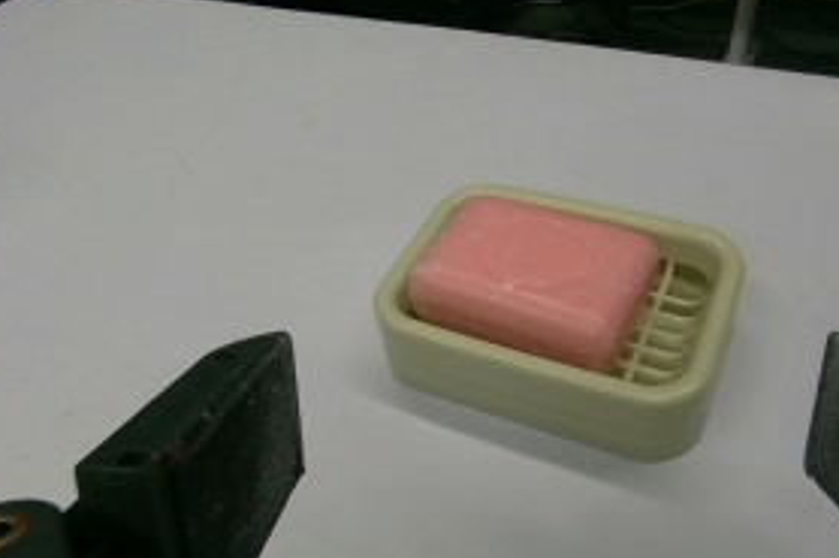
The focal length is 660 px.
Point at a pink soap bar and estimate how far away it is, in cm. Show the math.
Location: (535, 275)
Edge pixels: (428, 248), (634, 307)
Size in pixels = √((634 - 428)² + (307 - 248)²) = 214 px
Actual size ≈ 7.5 cm
Distance = focal length · actual size / size in pixels = 660 · 7.5 / 214 = 23.1 cm
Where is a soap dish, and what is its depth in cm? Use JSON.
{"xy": [632, 411], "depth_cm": 20.5}
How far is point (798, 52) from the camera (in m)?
1.592
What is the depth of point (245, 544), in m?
0.081
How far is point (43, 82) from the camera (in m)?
0.439
